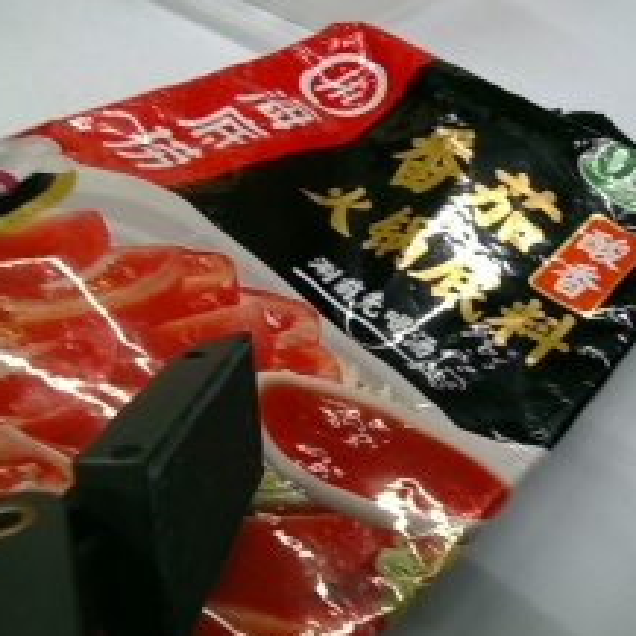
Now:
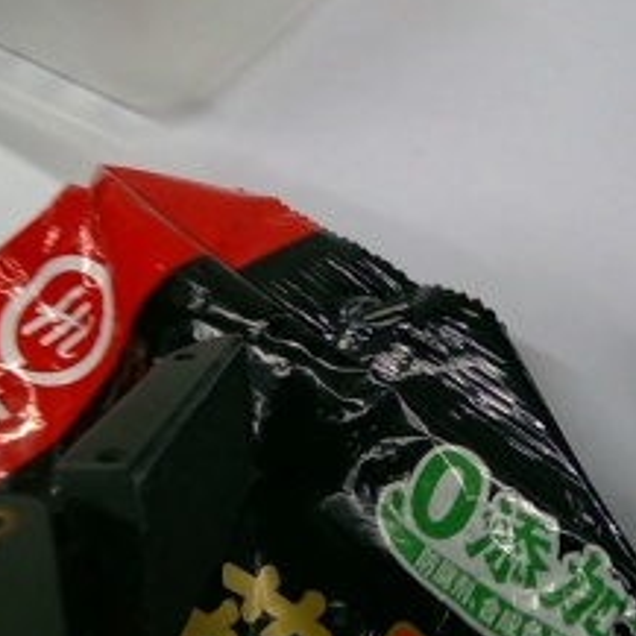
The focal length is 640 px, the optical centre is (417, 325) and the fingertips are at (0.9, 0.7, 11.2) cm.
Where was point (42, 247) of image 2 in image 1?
[329, 46]
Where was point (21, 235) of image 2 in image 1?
[309, 41]
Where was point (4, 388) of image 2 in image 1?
[314, 108]
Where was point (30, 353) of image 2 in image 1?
[322, 98]
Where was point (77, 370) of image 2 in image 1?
[358, 111]
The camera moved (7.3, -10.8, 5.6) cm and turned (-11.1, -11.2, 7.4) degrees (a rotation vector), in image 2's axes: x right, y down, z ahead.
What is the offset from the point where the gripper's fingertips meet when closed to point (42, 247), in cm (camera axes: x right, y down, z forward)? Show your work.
Match in image 1: (329, 46)
Lens distortion: small
Corrected for the turn = (329, 46) rotated by (11.1, 11.2, -7.4) degrees = (405, -104)
Shift in x = 405 - 42 = 363 px
Pixels from centre = 405 - 417 = -12 px
Depth = (focal length · move right - pixels from centre · move ahead) / shift = (640 · 7.3 - (-12) · 5.6) / 363 = (4672 - (-67.2)) / 363 = 4739.2 / 363 = 13.1 cm
Right of the camera = (x - centre x) · depth / focal length = (42 - 417) · 13.1 / 640 = -7.7 cm
Down from the camera = (y - centre y) · depth / focal length = (247 - 325) · 13.1 / 640 = -1.6 cm
Offset = (right, down, depth) - fingertips = (-7.7, -1.6, 13.1) - (0.9, 0.7, 11.2) = (-8.6, -2.3, 1.9) cm
Would the fingertips close on that exact spot? no
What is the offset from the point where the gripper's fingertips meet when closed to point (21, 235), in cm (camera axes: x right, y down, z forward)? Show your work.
Match in image 1: (309, 41)
Lens distortion: small
Corrected for the turn = (309, 41) rotated by (11.1, 11.2, -7.4) degrees = (383, -105)
Shift in x = 383 - 21 = 362 px
Pixels from centre = 383 - 417 = -34 px
Depth = (focal length · move right - pixels from centre · move ahead) / shift = (640 · 7.3 - (-34) · 5.6) / 362 = (4672 - (-190.4)) / 362 = 4862.4 / 362 = 13.4 cm
Right of the camera = (x - centre x) · depth / focal length = (21 - 417) · 13.4 / 640 = -8.3 cm
Down from the camera = (y - centre y) · depth / focal length = (235 - 325) · 13.4 / 640 = -1.9 cm
Offset = (right, down, depth) - fingertips = (-8.3, -1.9, 13.4) - (0.9, 0.7, 11.2) = (-9.2, -2.6, 2.2) cm
Would the fingertips close on that exact spot? no
